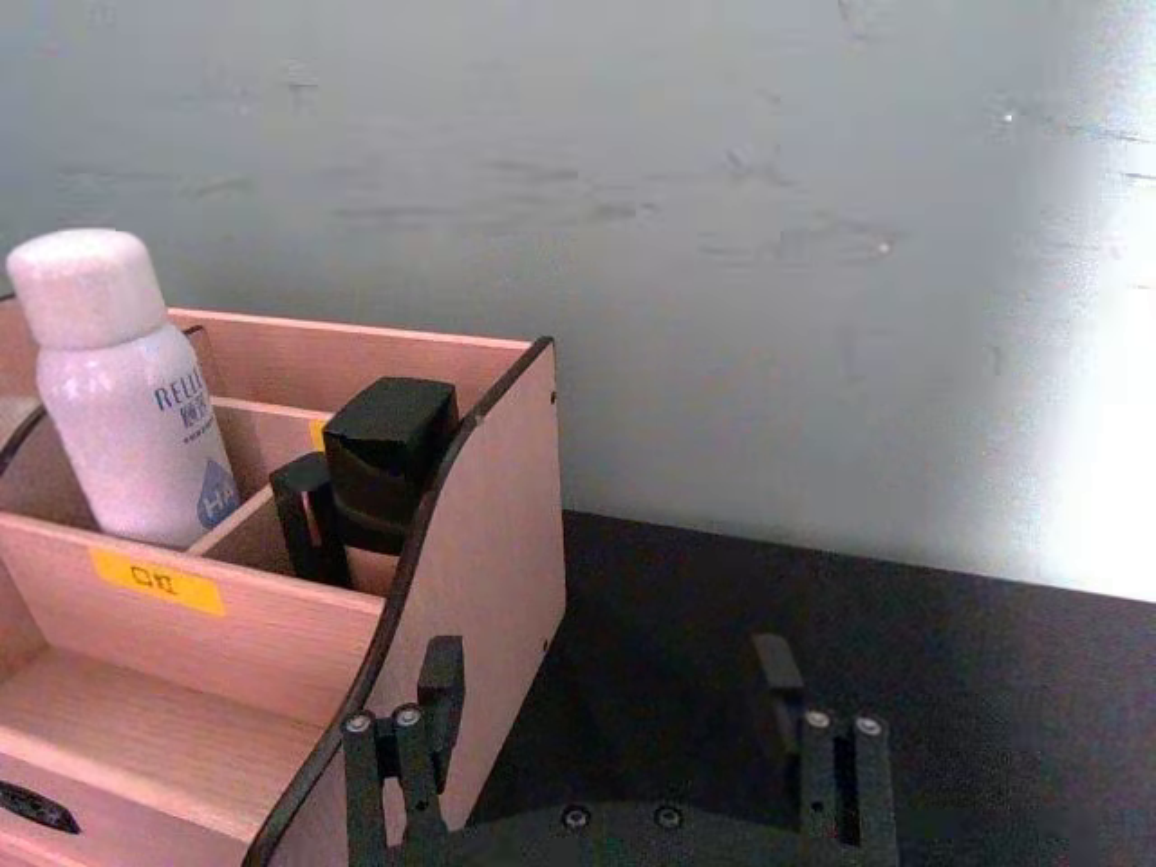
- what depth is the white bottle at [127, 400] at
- Around 21 cm.
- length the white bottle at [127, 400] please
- I'd guess 10 cm.
